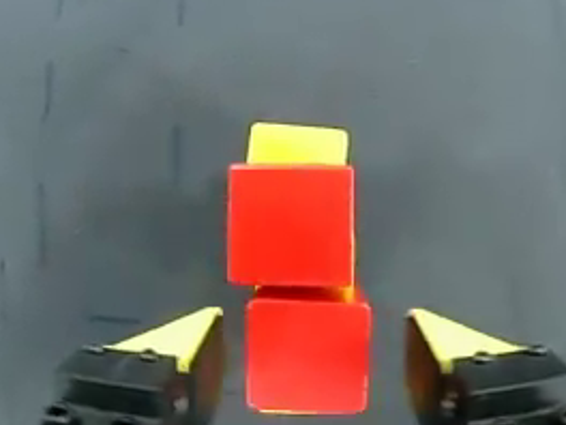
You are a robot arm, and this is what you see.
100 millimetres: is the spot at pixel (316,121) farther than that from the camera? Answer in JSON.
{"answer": true}
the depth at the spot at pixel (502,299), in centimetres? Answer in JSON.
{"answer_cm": 22.0}
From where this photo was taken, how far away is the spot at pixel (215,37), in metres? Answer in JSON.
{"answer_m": 0.230}
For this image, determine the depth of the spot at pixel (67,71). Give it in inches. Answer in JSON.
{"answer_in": 9.3}
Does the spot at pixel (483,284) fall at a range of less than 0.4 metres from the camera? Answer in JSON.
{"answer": true}
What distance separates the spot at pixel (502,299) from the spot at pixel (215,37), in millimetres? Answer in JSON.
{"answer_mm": 211}
